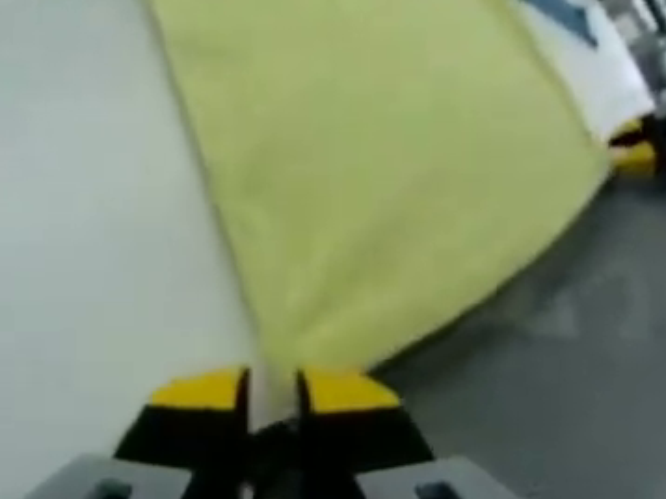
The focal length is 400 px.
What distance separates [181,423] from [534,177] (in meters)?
0.27

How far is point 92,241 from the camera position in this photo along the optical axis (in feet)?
0.40

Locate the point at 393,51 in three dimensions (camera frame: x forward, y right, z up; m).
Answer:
(0.211, 0.039, 0.115)

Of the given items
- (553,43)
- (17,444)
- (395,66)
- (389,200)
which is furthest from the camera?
(553,43)

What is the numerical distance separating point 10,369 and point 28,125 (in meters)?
0.09

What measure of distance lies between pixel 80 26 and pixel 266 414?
0.604 feet

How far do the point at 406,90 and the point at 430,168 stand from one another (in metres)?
0.05

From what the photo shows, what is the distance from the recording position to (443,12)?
25.1 cm

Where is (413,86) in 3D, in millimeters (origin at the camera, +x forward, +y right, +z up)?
(212, 49, 92)

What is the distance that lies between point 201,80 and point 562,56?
1.331 feet

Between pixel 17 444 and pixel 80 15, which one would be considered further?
pixel 80 15

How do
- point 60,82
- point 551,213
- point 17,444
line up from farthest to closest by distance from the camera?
point 551,213 > point 60,82 > point 17,444

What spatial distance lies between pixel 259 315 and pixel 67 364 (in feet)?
0.24

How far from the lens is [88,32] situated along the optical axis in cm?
13.0

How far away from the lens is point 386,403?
0.10 m

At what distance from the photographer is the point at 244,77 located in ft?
0.53

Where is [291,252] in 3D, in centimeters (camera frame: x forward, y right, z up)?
(15.8, -1.7, -0.1)

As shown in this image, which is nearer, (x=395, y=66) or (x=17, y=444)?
(x=17, y=444)

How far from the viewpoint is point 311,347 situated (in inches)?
6.09

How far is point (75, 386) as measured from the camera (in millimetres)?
111

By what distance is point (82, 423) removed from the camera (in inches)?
4.30

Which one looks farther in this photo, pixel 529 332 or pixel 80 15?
pixel 529 332

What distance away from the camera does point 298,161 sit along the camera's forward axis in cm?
16.7
